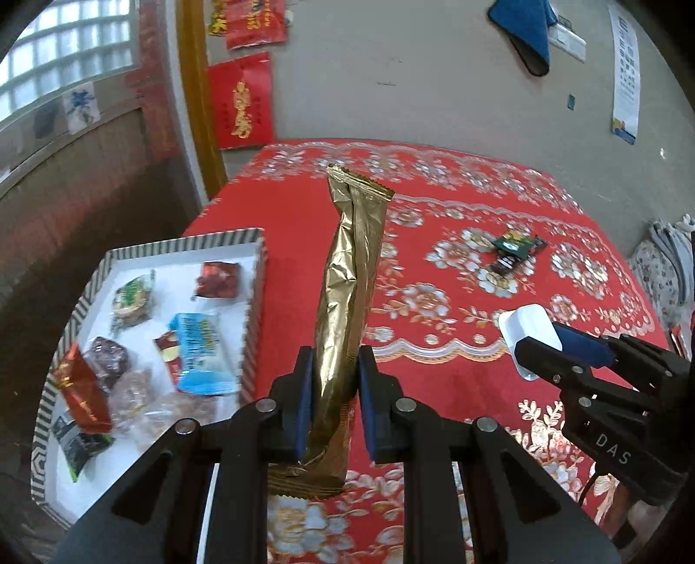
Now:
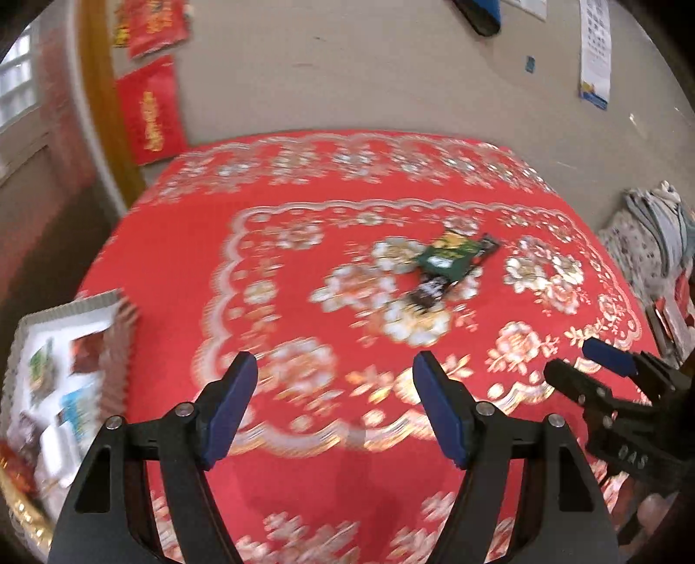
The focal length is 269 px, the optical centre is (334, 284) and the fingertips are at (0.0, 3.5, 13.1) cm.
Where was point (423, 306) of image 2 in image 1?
[499, 275]
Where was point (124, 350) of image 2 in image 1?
[260, 281]
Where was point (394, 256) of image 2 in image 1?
[476, 240]
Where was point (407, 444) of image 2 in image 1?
[503, 360]
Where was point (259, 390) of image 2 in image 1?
[395, 315]
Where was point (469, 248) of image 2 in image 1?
[528, 241]
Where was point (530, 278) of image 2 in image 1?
[568, 270]
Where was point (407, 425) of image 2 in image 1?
[501, 347]
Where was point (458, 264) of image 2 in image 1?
[522, 249]
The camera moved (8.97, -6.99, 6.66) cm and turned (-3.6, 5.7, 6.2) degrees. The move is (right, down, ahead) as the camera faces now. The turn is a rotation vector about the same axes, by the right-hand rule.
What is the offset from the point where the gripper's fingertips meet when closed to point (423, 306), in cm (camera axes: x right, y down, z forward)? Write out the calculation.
Same point in image 1: (499, 275)
Lens distortion: too large to triangulate
Depth ≈ 22.9 cm
Right of the camera ≈ 7.9 cm
Down from the camera ≈ 2.0 cm
From the fingertips = (right, down, depth) − fingertips = (7.9, 2.0, 22.9) − (0.0, 3.5, 13.1) = (7.9, -1.5, 9.8) cm
Would the fingertips close on that exact spot? no
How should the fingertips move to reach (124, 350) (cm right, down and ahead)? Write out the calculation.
Same point in image 1: (260, 281)
Lens distortion: too large to triangulate
Depth ≈ 17.7 cm
Right of the camera ≈ -18.5 cm
Down from the camera ≈ 5.8 cm
From the fingertips = (right, down, depth) − fingertips = (-18.5, 5.8, 17.7) − (0.0, 3.5, 13.1) = (-18.5, 2.3, 4.6) cm
Would the fingertips close on that exact spot? no
